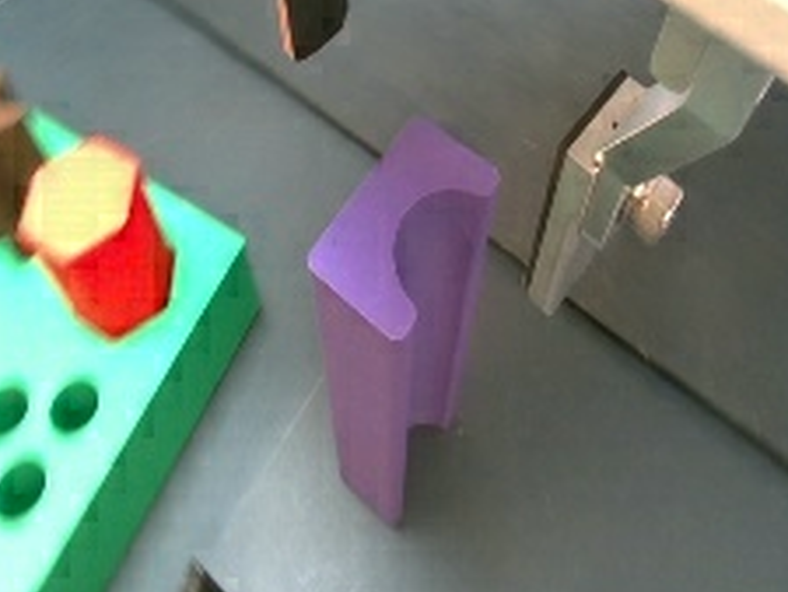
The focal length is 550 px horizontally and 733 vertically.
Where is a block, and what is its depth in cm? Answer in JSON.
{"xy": [379, 366], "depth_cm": 16.6}
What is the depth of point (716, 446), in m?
0.29
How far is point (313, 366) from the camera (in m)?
0.31
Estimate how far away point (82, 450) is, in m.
0.24
